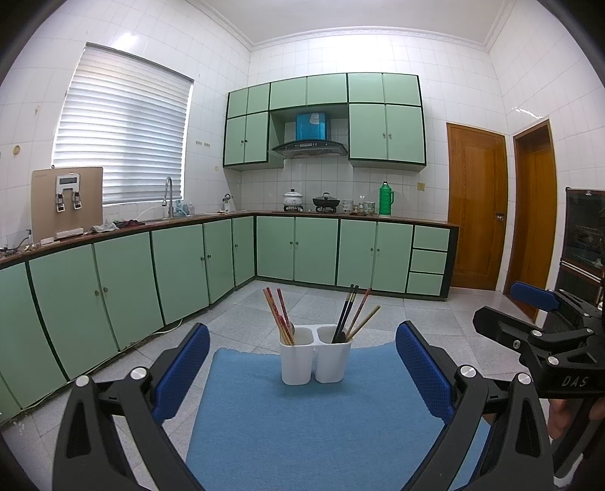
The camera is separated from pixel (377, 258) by 2.19 m.
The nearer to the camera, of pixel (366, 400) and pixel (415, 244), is pixel (366, 400).
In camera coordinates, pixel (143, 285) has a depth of 1.24 m.
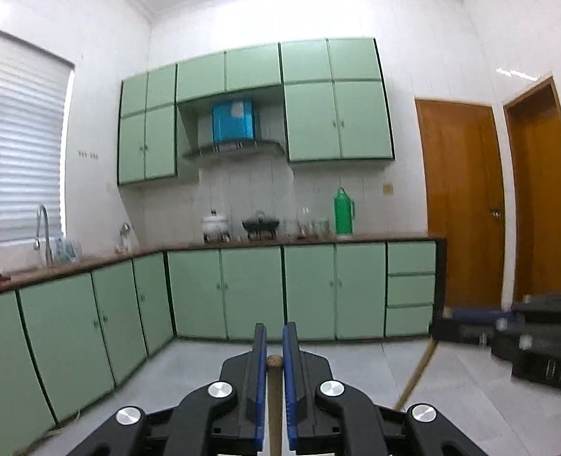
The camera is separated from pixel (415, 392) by 1.31 m.
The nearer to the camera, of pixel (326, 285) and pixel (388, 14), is pixel (326, 285).
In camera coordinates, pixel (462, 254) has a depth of 2.39 m.
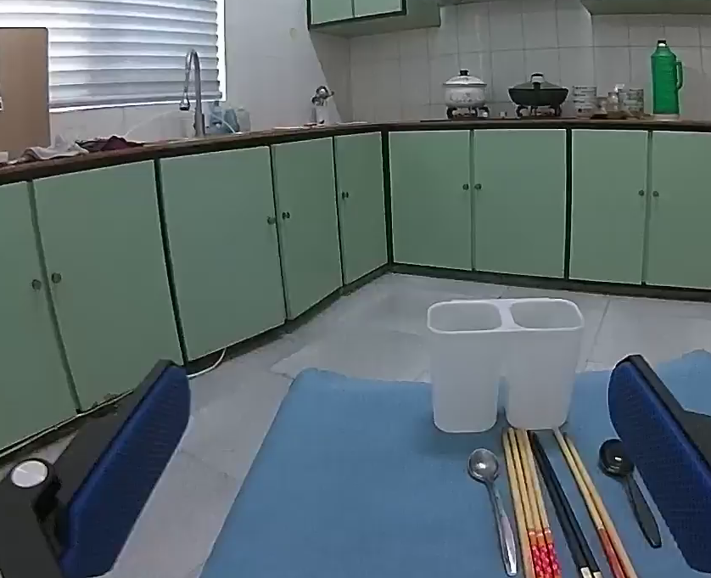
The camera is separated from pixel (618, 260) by 2.11 m.
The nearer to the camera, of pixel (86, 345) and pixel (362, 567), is pixel (362, 567).
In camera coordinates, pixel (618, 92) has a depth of 1.95 m.
